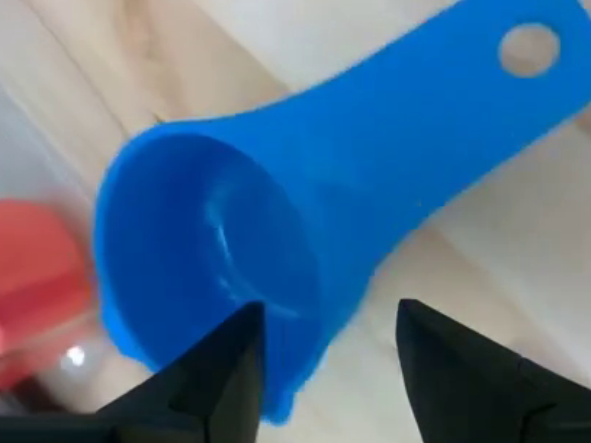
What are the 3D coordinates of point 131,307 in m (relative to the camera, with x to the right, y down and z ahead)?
(-0.051, 0.027, 0.145)

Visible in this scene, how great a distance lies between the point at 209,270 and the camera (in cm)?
16.8

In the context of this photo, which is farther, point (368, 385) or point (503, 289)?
point (368, 385)

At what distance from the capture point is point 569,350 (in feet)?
0.415

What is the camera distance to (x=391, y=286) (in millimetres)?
148

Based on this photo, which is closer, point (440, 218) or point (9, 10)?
point (440, 218)

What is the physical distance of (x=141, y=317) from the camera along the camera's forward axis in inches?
5.74

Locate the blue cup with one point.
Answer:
[251, 236]

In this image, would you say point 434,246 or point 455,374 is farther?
point 434,246

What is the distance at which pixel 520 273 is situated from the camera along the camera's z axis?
0.423 ft

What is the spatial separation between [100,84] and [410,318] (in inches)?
6.32

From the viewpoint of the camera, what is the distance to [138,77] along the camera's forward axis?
0.182 meters

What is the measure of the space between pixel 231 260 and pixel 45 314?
0.087 meters

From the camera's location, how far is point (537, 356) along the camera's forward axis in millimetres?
131

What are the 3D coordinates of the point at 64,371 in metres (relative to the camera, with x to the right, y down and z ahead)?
(-0.125, 0.081, 0.248)

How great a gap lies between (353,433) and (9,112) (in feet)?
0.702

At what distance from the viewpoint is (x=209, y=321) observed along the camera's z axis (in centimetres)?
15.9

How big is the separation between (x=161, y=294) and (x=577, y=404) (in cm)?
12.3
